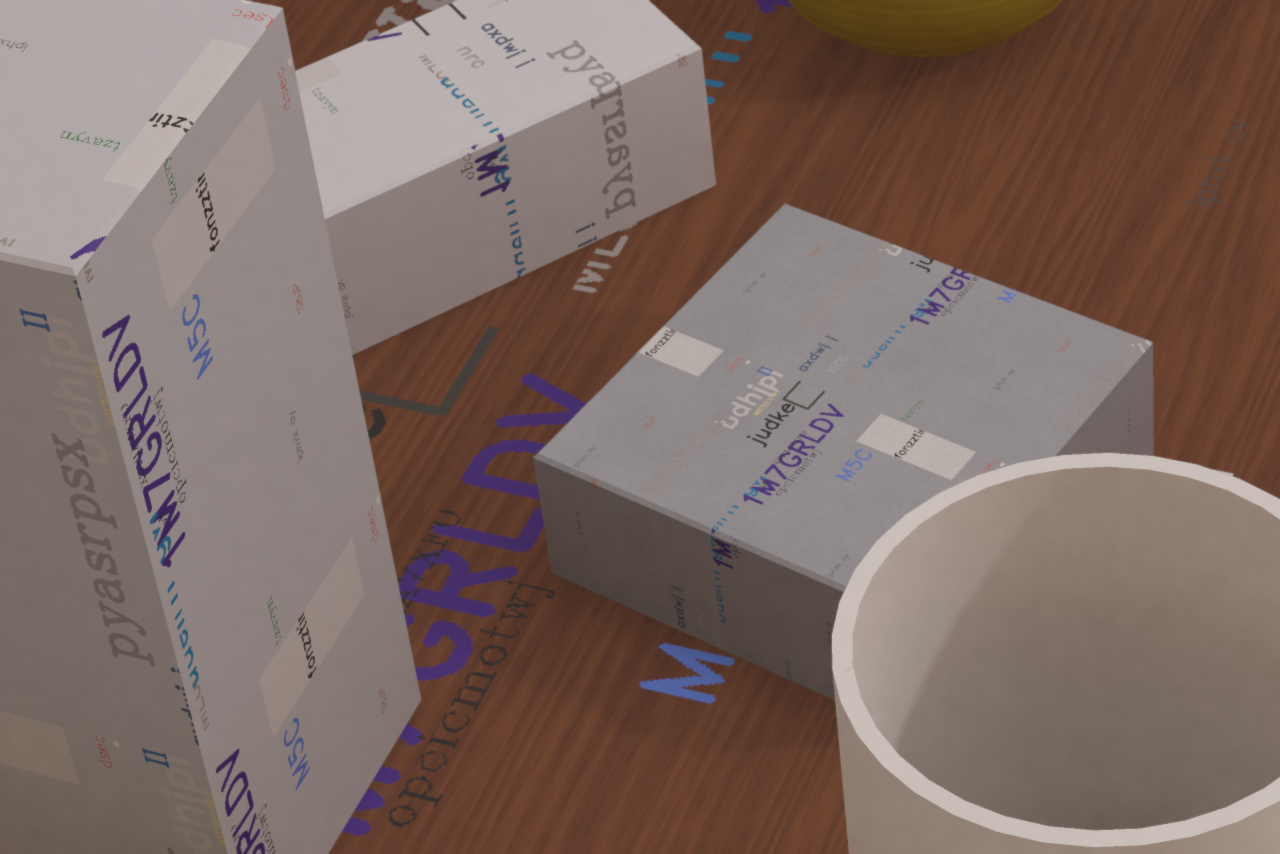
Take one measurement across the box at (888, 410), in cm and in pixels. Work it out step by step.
Physical span ≈ 9.0 cm
Endpoints: (673, 627), (1009, 288)
Span in pixels = √((1009 - 673)² + (627 - 288)²) = 477 px
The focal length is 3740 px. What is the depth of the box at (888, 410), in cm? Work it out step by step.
Depth = focal length · physical span / span in pixels = 3740 · 9.0 / 477 = 70.6 cm
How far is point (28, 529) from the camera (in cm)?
57.7
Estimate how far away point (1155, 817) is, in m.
0.626
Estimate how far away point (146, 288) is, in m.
0.551
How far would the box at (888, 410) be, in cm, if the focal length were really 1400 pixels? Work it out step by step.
Depth = focal length · physical span / span in pixels = 1400 · 9.0 / 477 = 26.4 cm
